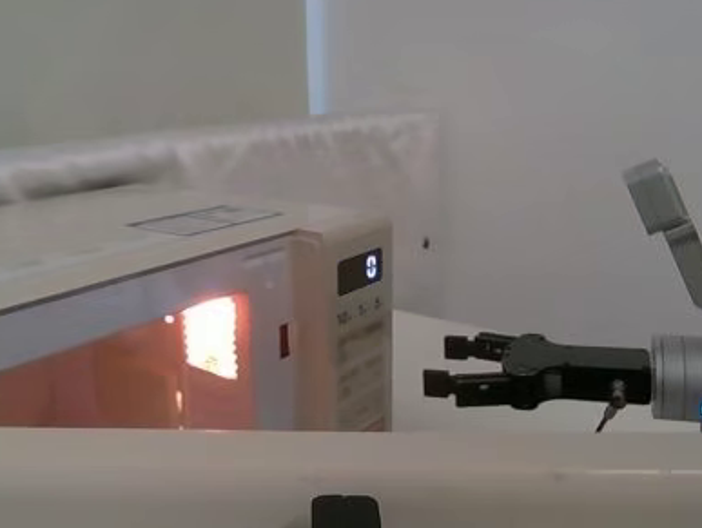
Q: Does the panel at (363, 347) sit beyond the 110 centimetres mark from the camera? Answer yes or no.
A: No
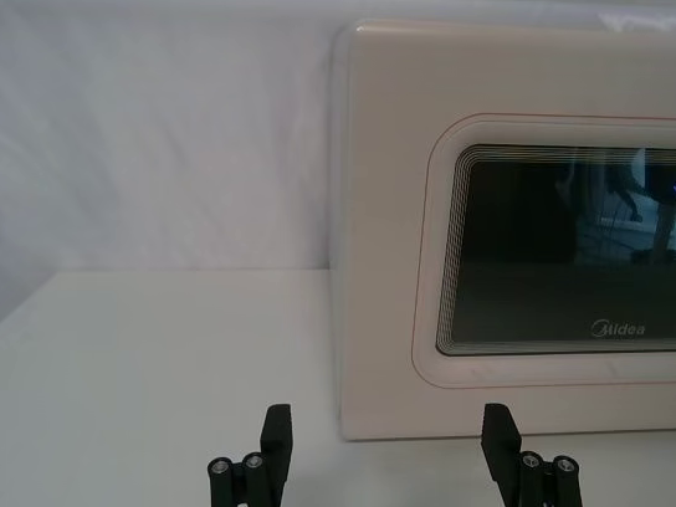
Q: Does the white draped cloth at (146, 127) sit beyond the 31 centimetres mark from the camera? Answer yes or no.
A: Yes
